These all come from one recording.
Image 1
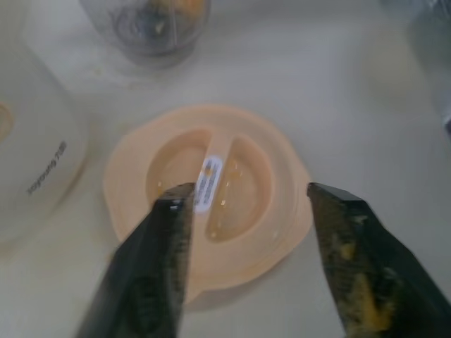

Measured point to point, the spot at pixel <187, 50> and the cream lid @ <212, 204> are 156 mm apart.
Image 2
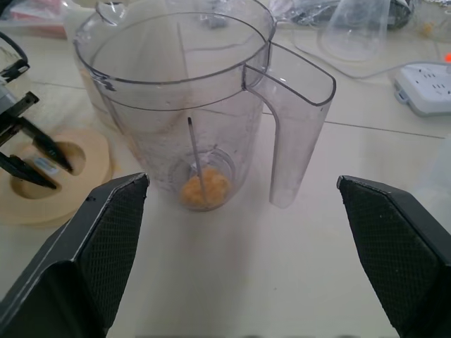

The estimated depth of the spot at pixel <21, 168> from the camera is 280 mm.
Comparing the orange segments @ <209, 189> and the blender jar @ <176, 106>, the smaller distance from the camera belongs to the blender jar.
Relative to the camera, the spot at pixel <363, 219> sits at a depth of 84 mm.
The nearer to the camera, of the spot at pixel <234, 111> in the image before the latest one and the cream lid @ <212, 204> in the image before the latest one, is the cream lid @ <212, 204> in the image before the latest one.
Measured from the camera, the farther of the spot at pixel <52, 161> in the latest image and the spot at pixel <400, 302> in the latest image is the spot at pixel <52, 161> in the latest image.
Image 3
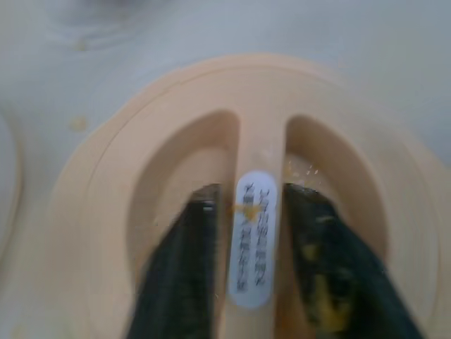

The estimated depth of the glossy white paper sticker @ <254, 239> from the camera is 83 mm.
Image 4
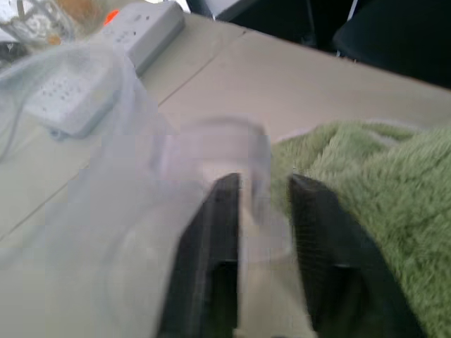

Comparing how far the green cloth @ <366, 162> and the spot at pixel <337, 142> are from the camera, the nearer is the green cloth @ <366, 162>.
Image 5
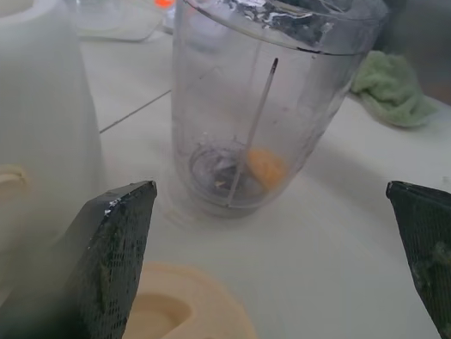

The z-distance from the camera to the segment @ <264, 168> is 244 mm.
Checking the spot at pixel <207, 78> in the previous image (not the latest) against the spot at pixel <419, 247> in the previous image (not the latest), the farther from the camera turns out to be the spot at pixel <207, 78> in the previous image (not the latest).
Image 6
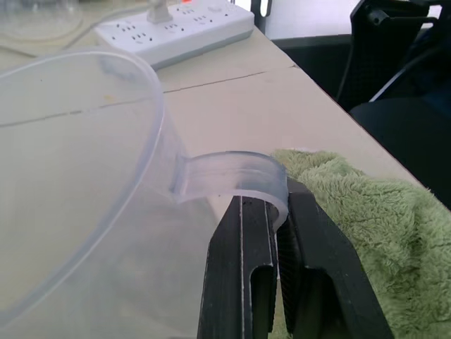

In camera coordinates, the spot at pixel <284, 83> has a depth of 300 mm.
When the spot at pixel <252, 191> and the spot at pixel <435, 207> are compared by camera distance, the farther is the spot at pixel <435, 207>.
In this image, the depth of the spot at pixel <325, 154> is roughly 133 mm.
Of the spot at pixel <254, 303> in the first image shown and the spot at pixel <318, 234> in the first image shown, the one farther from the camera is the spot at pixel <254, 303> in the first image shown.
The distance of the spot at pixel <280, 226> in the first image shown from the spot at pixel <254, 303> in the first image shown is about 44 mm.
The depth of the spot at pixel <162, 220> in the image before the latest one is 262 mm.
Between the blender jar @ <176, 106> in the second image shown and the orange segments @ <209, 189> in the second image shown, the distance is 116 mm.
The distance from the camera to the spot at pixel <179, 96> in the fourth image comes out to 265 mm.
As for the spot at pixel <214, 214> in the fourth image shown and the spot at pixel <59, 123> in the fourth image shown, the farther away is the spot at pixel <59, 123> in the fourth image shown.
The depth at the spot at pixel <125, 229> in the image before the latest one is 76 mm.
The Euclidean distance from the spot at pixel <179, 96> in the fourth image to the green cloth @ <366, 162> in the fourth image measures 207 mm.
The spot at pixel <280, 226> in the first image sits 163 mm from the camera.
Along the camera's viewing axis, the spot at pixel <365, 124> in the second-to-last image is 455 mm out.
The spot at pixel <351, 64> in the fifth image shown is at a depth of 181 mm.
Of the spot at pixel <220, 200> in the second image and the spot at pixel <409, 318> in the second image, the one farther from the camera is the spot at pixel <220, 200> in the second image.
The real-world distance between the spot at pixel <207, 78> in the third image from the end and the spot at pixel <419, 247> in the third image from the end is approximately 232 mm.
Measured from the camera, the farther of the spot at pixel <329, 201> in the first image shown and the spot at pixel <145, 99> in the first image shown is the spot at pixel <145, 99> in the first image shown.
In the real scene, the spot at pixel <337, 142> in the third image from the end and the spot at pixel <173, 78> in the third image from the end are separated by 218 mm, point to point.
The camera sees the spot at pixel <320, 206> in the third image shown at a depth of 82 mm.
